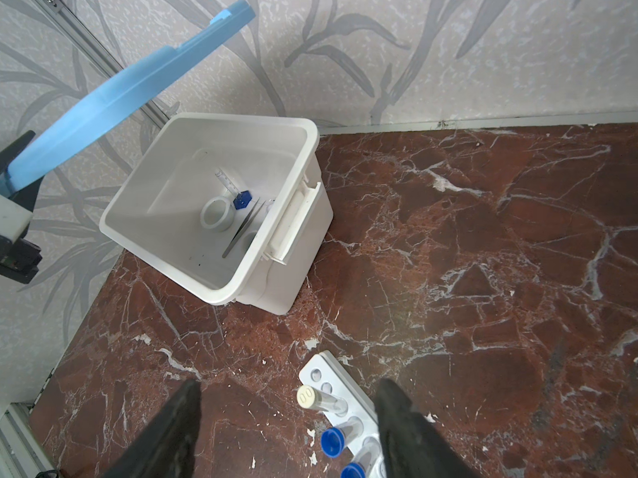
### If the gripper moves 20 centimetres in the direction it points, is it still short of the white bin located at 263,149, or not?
Yes

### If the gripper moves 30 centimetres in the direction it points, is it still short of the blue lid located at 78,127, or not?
No

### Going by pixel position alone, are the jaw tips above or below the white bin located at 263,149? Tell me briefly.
The jaw tips appear below the white bin located at 263,149 in the picture.

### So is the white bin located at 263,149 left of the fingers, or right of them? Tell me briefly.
Left, no doubt.

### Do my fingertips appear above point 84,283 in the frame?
No.

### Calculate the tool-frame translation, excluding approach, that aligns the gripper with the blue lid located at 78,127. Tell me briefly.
Move the gripper 12.7 centimetres left and 6.3 centimetres up.

